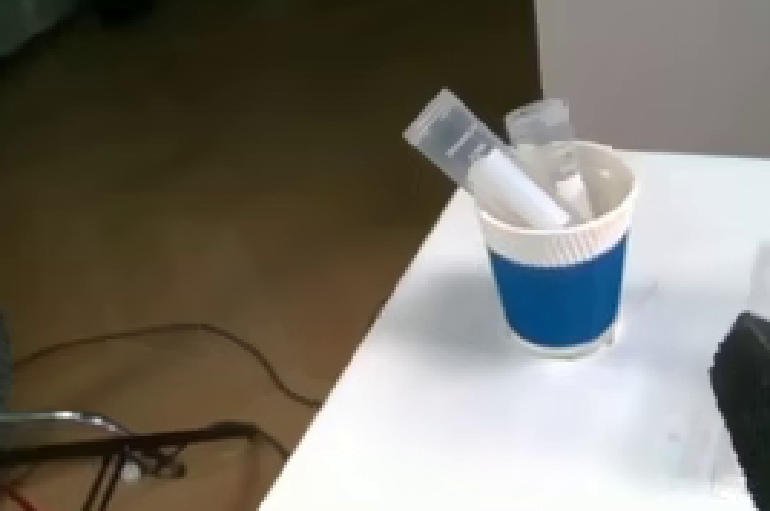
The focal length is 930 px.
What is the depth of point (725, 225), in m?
0.538
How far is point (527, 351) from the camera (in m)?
0.508
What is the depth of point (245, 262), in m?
2.001
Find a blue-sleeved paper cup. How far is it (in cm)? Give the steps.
Pixel: (555, 262)
Opposite edges: (494, 269), (628, 237)
Size in pixels = √((628 - 494)² + (269 - 237)²) = 138 px
Actual size ≈ 6.5 cm
Distance = focal length × actual size / size in pixels = 930 × 6.5 / 138 = 43.8 cm
